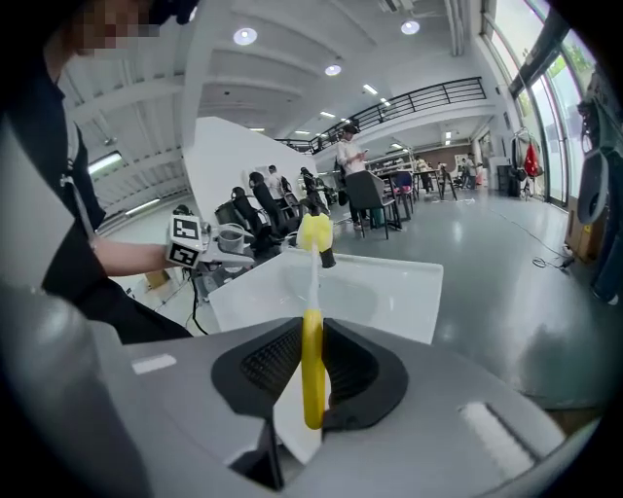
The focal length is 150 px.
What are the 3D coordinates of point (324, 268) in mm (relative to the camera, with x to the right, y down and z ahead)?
(31, 68, 444)

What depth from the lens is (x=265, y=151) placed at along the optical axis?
147.66 inches

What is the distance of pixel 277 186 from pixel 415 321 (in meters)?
3.56

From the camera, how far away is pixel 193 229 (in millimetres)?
240

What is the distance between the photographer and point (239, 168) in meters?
3.28

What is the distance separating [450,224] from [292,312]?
2.24m

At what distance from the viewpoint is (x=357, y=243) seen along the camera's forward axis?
1795mm

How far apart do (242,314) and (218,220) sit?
9.286ft

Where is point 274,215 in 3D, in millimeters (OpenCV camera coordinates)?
(-475, -369, 1675)

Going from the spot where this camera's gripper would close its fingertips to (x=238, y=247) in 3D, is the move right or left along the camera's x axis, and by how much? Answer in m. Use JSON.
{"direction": "left", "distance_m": 0.174}

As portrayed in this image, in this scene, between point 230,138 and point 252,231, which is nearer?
point 252,231

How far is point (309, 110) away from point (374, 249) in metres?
8.17

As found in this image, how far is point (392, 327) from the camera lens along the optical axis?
7.95 inches

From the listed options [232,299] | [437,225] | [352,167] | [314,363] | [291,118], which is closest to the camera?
[314,363]

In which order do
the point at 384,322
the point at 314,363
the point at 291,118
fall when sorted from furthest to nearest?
the point at 291,118
the point at 384,322
the point at 314,363

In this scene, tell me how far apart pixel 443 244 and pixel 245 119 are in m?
9.06

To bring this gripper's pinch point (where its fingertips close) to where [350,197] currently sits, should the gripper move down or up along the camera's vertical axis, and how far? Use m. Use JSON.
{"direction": "up", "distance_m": 0.628}

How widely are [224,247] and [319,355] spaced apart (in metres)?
0.31

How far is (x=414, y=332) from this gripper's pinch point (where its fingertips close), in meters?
0.19

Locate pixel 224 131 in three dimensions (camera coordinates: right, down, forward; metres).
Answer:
(-2.336, -2.990, 2.873)

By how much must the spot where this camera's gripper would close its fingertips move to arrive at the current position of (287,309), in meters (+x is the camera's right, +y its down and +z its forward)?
(-0.079, 0.150, 0.339)

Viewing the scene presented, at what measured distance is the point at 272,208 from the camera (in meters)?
1.62

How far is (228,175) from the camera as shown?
305.3 cm

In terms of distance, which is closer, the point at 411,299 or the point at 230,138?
the point at 411,299

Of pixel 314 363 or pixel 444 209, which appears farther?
pixel 444 209

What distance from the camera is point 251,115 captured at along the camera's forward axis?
542.1 cm

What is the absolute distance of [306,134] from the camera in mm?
6834
